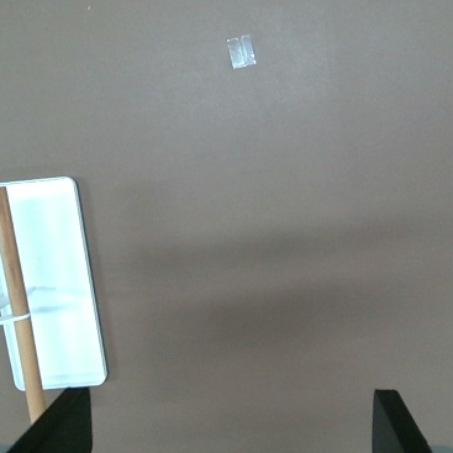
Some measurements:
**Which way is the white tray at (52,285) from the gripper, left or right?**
Left for the white tray at (52,285).

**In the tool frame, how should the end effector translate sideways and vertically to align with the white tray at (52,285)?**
Move 226 mm left and 46 mm down.

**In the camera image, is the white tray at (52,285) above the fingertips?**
Yes.

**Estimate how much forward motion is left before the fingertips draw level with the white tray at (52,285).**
The white tray at (52,285) is 363 mm ahead.

